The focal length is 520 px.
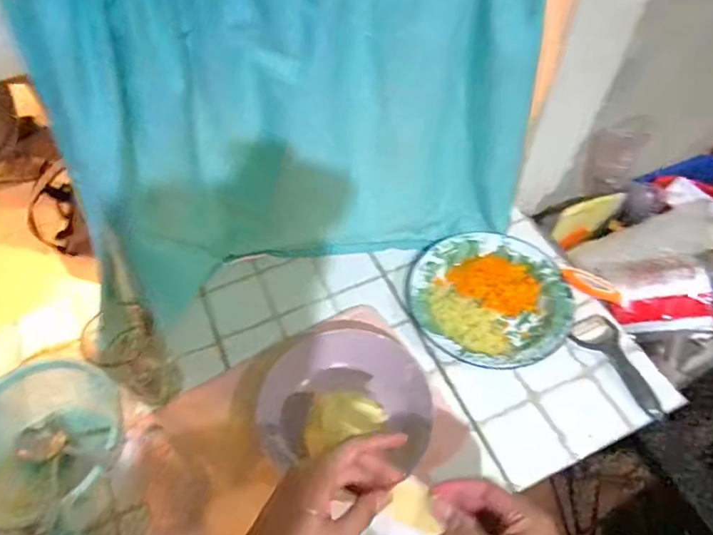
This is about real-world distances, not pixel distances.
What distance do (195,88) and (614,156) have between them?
649mm

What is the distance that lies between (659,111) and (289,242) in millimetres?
672

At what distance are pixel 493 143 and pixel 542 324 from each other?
0.815 ft

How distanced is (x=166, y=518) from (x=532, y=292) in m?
0.535

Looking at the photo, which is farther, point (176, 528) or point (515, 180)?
point (515, 180)

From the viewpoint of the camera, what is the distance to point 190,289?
0.708 metres

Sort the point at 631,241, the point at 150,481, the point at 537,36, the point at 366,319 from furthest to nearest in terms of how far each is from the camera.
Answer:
the point at 631,241 > the point at 366,319 > the point at 150,481 > the point at 537,36

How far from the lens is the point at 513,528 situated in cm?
39.2

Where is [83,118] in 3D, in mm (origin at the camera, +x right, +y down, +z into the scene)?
(-216, -118, 410)

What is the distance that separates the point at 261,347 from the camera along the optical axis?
702 mm

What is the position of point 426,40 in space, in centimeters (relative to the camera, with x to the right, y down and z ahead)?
(6.8, -22.3, 50.9)

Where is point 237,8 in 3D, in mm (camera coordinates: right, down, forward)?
(-97, -211, 423)

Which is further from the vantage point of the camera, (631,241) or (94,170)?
(631,241)

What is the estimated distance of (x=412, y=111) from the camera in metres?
0.585

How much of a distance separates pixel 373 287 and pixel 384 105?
27.4cm

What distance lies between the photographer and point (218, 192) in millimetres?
602

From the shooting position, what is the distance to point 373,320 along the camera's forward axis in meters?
0.699

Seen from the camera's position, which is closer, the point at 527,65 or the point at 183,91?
the point at 183,91

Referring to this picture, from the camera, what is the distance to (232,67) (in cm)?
46.9

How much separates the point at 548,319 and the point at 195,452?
48.0 cm

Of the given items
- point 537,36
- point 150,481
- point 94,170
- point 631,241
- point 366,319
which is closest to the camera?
point 94,170

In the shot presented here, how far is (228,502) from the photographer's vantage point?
57.9cm

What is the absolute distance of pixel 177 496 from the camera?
58.1 centimetres
